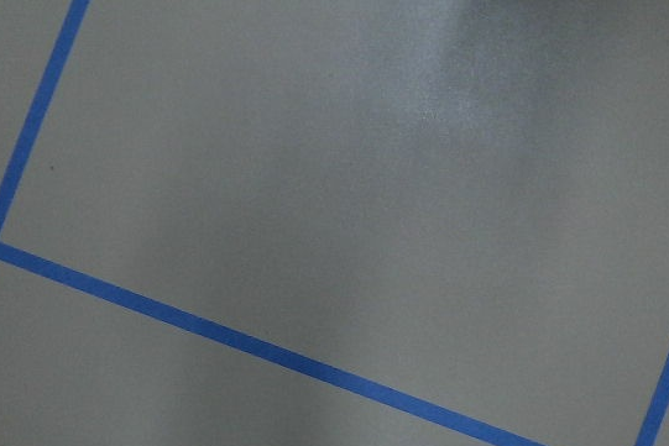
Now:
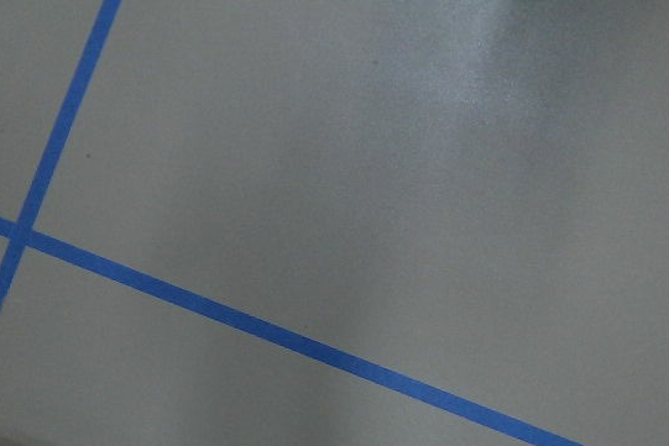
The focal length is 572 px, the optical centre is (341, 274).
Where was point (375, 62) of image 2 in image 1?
[331, 74]
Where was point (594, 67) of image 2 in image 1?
[541, 77]
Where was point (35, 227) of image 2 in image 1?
[0, 239]
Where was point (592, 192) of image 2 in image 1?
[542, 197]
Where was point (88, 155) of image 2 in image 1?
[52, 167]
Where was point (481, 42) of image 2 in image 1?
[433, 55]
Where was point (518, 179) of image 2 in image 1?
[471, 186]
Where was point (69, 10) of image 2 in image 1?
[33, 26]
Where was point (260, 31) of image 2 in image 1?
[219, 45]
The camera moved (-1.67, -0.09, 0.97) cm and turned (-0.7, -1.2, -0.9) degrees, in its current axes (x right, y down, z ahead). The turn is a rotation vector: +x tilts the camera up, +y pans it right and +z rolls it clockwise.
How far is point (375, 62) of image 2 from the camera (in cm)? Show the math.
Same point in image 1: (331, 74)
Lens distortion: small
Without the rotation = (331, 74) rotated by (0.7, 1.2, 0.9) degrees = (346, 66)
Shift in x = 346 − 375 = -29 px
Pixels from centre = 346 − 341 = 5 px
Depth = (focal length × move right − pixels from centre × move ahead) / shift = (572 × (-1.67) − 5 × 0.97) / (-29) = (-955.24 − 4.85) / (-29) = -960.09 / (-29) = 33.1 cm
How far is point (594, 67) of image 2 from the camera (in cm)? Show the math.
Same point in image 1: (541, 77)
Lens distortion: small
Without the rotation = (541, 77) rotated by (0.7, 1.2, 0.9) degrees = (559, 71)
Shift in x = 559 − 594 = -35 px
Pixels from centre = 559 − 341 = 218 px
Depth = (focal length × move right − pixels from centre × move ahead) / shift = (572 × (-1.67) − 218 × 0.97) / (-35) = (-955.24 − 211.46) / (-35) = -1166.7 / (-35) = 33.3 cm
